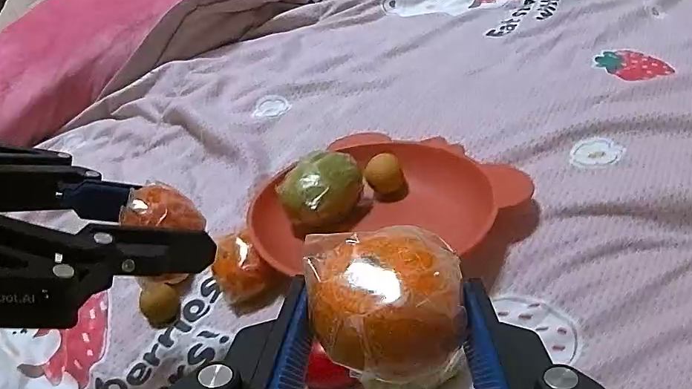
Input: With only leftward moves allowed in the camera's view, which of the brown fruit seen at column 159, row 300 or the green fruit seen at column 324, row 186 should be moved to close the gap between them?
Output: the green fruit
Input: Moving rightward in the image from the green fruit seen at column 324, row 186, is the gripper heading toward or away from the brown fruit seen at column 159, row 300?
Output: away from
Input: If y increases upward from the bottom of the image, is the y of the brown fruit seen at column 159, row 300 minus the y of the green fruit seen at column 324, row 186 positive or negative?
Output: negative
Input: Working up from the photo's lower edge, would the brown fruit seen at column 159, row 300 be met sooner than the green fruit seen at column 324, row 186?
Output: yes
